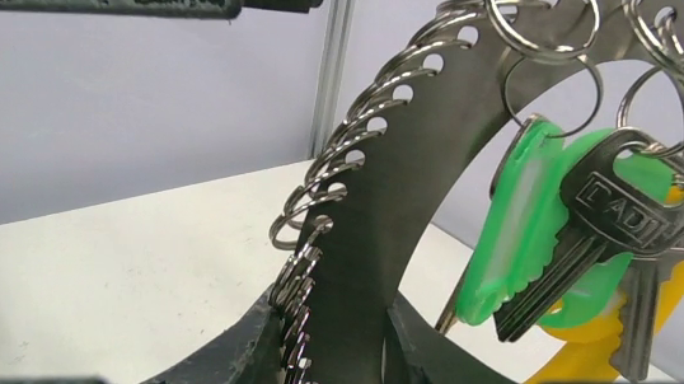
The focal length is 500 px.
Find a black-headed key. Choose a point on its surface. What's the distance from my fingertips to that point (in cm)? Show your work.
Where the fingertips would meet: pixel (335, 296), depth ≈ 14.9 cm
Black-headed key: pixel (613, 220), depth ≈ 10.0 cm
Forward = object depth - fingertip depth = 10.0 - 14.9 = -4.9 cm
Right of the fingertips ≈ 5.7 cm
Down from the fingertips ≈ -2.1 cm
Straight-line distance = √(forward² + right² + down²) = √((-4.9)² + 5.7² + (-2.1)²) = 7.8 cm
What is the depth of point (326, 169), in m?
0.105
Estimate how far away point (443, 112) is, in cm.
9.9
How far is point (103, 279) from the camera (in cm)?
56.3
